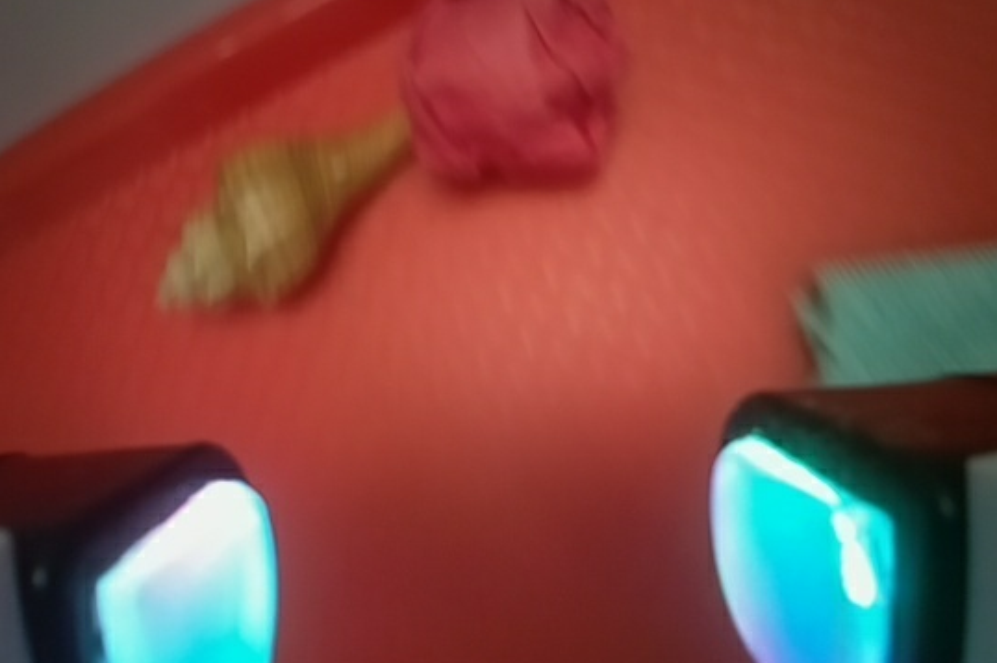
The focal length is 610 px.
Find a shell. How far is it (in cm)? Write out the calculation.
Pixel: (269, 225)
Edges: (224, 162), (330, 246)
Apparent size = √((330 − 224)² + (246 − 162)²) = 135 px
True size ≈ 3.0 cm
Distance from the camera = focal length × true size / apparent size = 610 × 3.0 / 135 = 13.6 cm
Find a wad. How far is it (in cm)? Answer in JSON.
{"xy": [506, 67], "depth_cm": 11.9}
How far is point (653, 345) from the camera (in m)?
0.139
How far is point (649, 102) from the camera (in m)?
0.148
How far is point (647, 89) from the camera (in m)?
0.149
